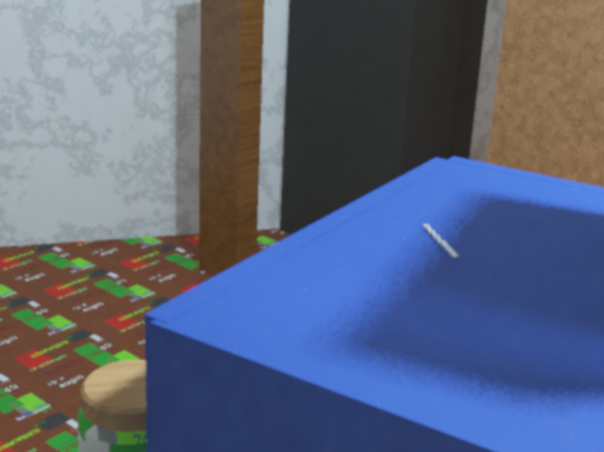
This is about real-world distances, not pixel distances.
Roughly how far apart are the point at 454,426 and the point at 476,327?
0.271ft

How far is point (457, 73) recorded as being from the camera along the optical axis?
274.9 centimetres

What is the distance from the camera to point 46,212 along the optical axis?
9.181 feet

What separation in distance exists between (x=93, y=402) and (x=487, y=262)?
0.748ft

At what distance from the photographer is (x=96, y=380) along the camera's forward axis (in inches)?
20.03

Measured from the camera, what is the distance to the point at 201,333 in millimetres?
391

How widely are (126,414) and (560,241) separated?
0.264 meters

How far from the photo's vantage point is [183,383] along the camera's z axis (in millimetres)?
398

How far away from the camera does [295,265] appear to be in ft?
1.523

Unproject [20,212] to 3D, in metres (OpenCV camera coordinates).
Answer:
(-0.879, -0.044, 2.776)

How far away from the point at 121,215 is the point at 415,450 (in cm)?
261.4

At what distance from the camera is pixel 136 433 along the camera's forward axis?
0.491 m

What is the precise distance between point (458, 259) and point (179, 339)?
168 millimetres

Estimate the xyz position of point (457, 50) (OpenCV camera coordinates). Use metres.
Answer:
(0.477, -0.539, 2.711)

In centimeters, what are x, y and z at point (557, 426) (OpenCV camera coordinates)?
(9.7, 7.6, 33.6)

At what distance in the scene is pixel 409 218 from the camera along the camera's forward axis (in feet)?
1.760

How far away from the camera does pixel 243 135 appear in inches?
97.01
